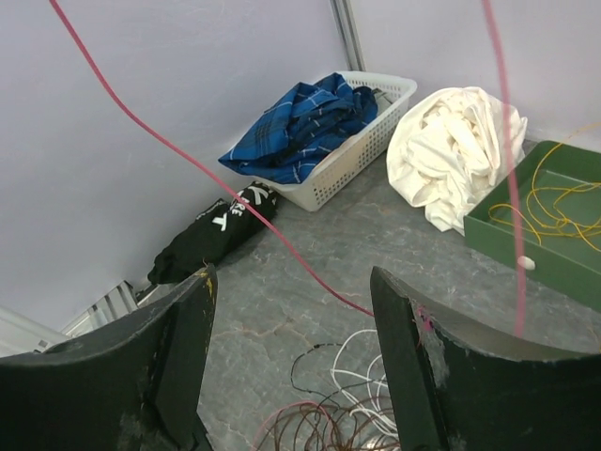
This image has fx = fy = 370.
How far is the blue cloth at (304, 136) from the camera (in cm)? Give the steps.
True size ≈ 12.5 cm
Edge pixels: (276, 103), (323, 158)
Apparent size = sqrt((323 - 276)^2 + (158 - 103)^2) = 72 px
Distance = focal length * true size / apparent size = 370 * 12.5 / 72 = 64.2 cm
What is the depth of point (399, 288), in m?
0.116
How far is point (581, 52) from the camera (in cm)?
52.6
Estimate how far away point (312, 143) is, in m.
0.619
